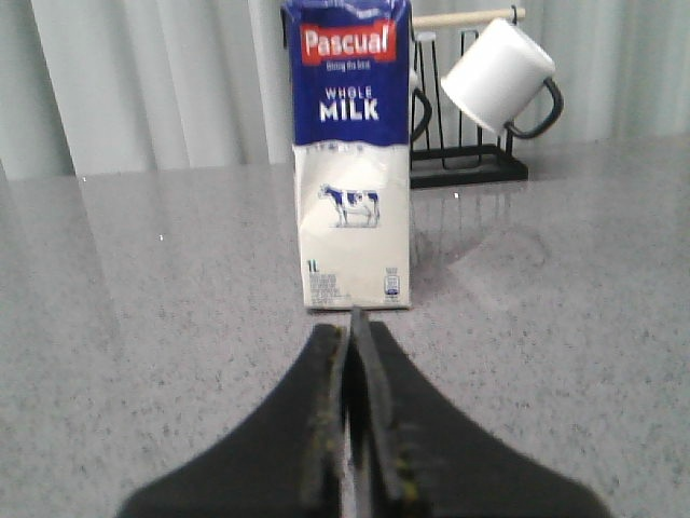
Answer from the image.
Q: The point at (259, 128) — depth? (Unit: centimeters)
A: Roughly 77.2 cm.
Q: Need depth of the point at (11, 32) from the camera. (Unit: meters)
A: Depth: 0.716 m.
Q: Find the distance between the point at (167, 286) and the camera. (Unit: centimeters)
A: Roughly 42.3 cm.
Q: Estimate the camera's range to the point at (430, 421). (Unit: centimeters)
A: Its depth is about 7.6 cm.
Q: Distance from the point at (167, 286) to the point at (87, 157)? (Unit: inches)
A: approx 18.1 in
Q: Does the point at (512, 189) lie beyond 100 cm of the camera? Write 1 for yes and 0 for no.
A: 0
